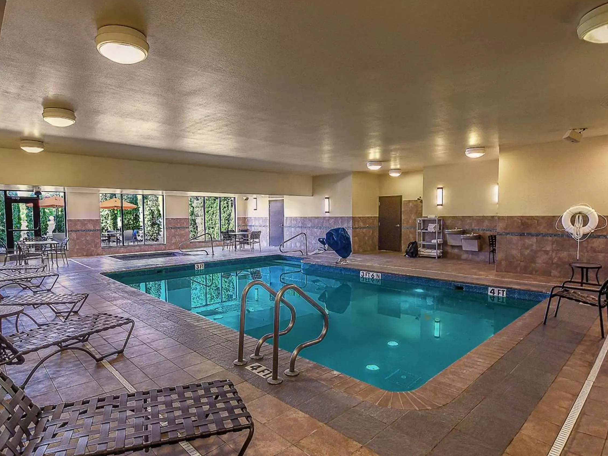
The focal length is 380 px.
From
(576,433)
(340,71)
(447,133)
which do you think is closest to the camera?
(576,433)

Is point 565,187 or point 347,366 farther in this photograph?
point 565,187

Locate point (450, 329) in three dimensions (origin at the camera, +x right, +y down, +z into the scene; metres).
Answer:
(2.04, 1.44, 5.52)

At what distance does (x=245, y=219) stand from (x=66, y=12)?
15033 mm

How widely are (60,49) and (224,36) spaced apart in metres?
1.32

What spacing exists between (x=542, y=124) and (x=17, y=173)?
9.22 metres

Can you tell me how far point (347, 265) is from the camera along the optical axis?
9592 mm

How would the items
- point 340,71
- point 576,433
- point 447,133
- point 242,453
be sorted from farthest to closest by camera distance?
point 447,133 → point 340,71 → point 576,433 → point 242,453

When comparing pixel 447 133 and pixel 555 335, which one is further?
pixel 447 133

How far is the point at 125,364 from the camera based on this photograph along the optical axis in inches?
123

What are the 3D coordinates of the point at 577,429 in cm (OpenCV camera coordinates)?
(164, 122, 242)

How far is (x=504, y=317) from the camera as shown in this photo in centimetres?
592

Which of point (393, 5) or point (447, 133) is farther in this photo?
point (447, 133)

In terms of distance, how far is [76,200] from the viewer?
11489 millimetres

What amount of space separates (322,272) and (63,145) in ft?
21.2

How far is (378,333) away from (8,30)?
16.8ft

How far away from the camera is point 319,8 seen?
2.49m

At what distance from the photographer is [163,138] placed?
635 cm

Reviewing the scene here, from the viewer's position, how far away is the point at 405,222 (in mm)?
12335

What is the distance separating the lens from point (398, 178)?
1270 centimetres

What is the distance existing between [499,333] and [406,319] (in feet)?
6.07

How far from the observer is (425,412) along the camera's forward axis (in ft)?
8.28

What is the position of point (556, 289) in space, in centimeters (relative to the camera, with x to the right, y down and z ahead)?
(374, 93, 603)
